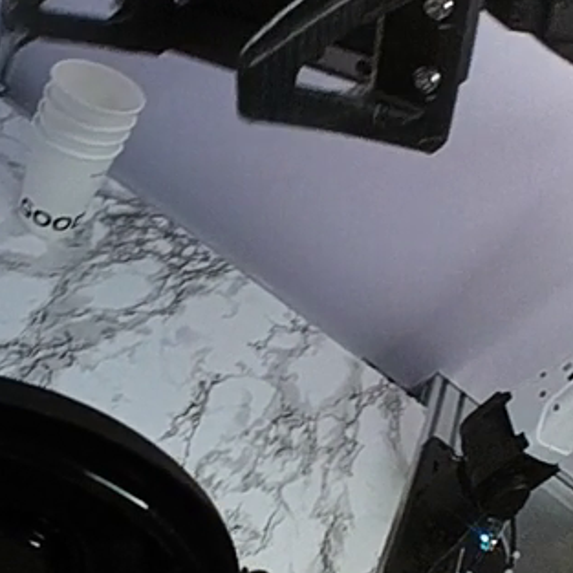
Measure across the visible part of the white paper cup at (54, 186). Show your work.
Actual size ≈ 6.8 cm
Endpoints: (25, 176), (92, 200)
Size in the image = √((92 - 25)² + (200 - 176)²) = 71 px
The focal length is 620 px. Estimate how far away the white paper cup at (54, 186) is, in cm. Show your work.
Depth = focal length × actual size / size in the image = 620 × 6.8 / 71 = 59.4 cm
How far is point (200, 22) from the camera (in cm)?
22.1
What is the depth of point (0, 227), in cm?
58.3
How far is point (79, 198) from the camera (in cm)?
57.1
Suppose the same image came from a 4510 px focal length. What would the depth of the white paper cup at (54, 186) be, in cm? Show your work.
Depth = focal length × actual size / size in the image = 4510 × 6.8 / 71 = 431.9 cm
